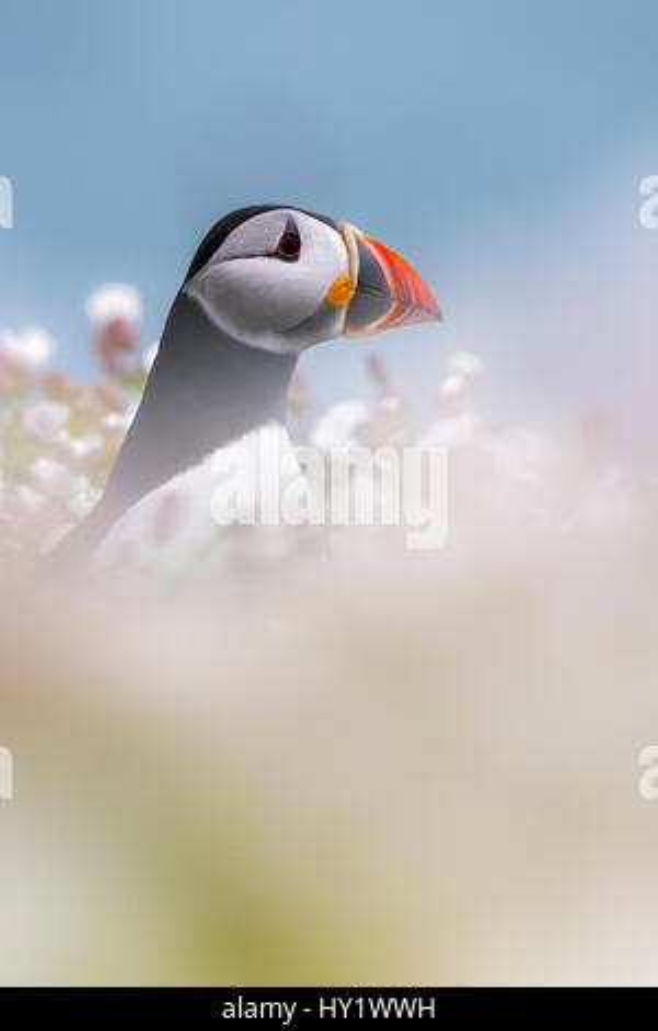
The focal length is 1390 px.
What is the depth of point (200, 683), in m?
0.241
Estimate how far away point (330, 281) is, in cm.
45.3
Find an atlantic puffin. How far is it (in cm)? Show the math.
Location: (242, 354)
Opposite edges: (49, 569), (356, 231)
Span in the image = √((356 - 49)² + (569 - 231)²) = 457 px
Actual span ≈ 14.5 cm
Depth = focal length · actual span / span in the image = 1390 · 14.5 / 457 = 44.1 cm
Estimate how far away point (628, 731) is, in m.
0.244
